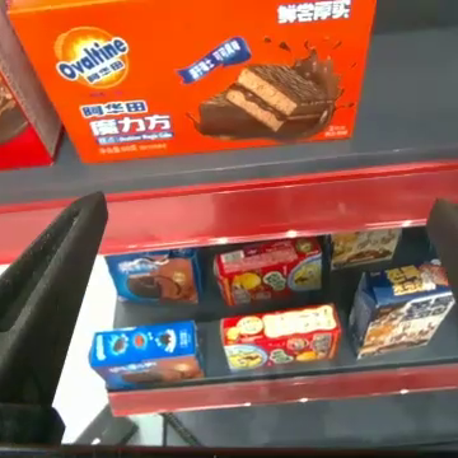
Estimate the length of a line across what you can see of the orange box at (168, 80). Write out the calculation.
Physical size ≈ 17.2 cm
Edges: (42, 80), (361, 80)
Size in pixels = 361 - 42 = 319 px
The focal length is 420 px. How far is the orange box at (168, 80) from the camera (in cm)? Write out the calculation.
Depth = focal length · physical size / size in pixels = 420 · 17.2 / 319 = 22.6 cm
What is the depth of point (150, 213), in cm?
26.6
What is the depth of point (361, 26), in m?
0.201
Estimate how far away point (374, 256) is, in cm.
63.9
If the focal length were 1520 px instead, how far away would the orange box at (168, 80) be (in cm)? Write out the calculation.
Depth = focal length · physical size / size in pixels = 1520 · 17.2 / 319 = 82.0 cm
